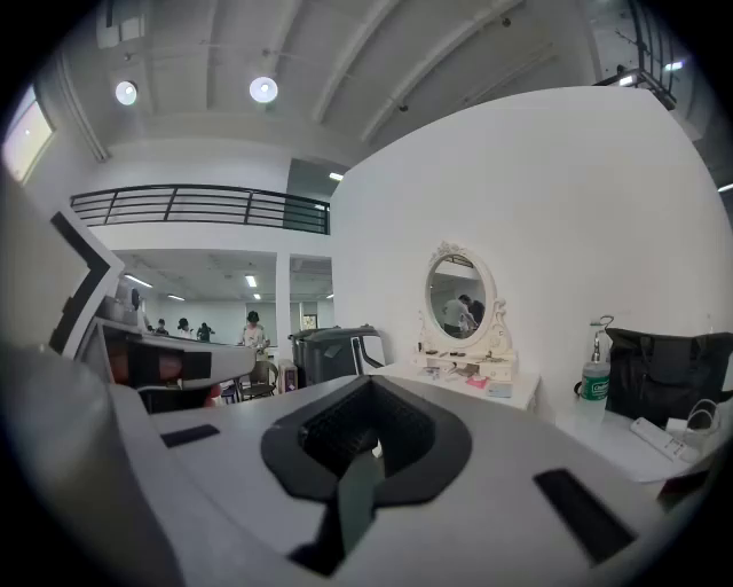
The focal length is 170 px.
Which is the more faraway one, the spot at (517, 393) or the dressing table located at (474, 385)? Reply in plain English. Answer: The dressing table located at (474, 385) sits farther back.
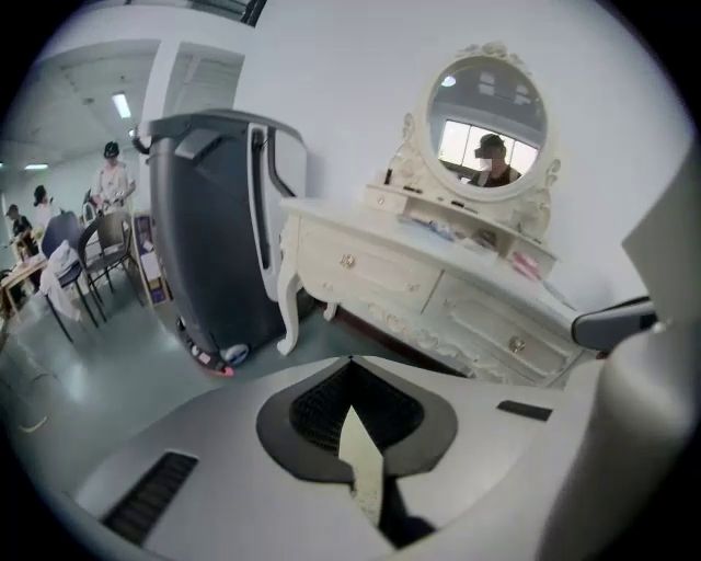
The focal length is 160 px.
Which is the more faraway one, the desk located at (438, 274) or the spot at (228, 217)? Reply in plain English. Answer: The spot at (228, 217) sits farther back.
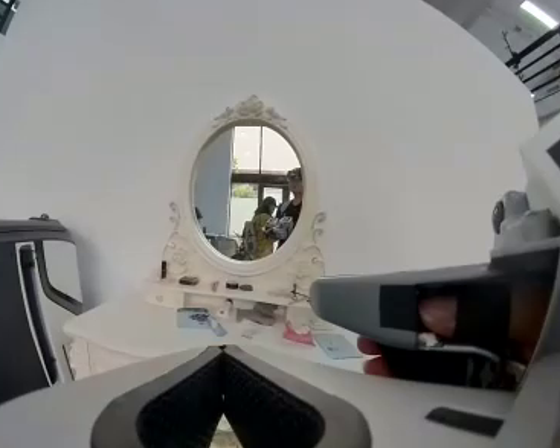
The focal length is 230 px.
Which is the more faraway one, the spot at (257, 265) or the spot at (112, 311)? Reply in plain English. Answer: The spot at (257, 265) sits farther back.
